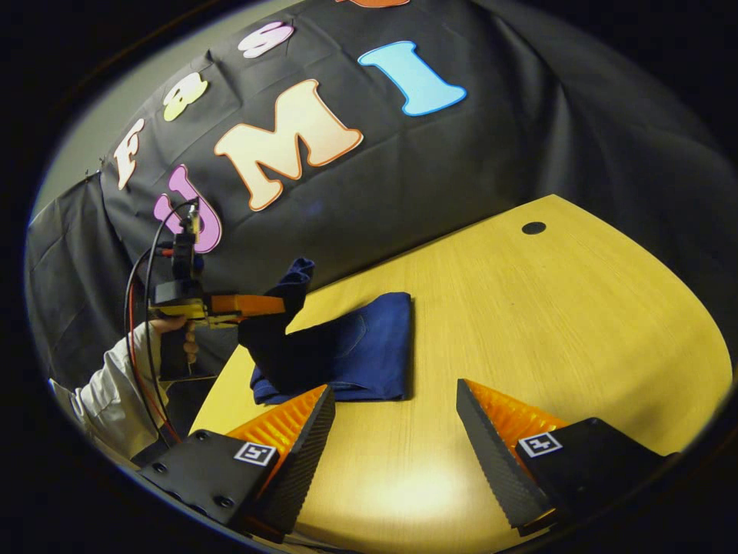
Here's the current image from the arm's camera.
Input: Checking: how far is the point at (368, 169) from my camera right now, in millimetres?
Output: 546 millimetres
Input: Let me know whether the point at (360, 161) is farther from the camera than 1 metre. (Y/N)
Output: N
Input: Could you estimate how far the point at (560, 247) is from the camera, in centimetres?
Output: 32.8 centimetres
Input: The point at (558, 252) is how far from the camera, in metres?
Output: 0.324 metres
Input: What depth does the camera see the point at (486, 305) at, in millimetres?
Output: 344 millimetres
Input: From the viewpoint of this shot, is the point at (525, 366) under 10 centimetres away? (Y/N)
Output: N
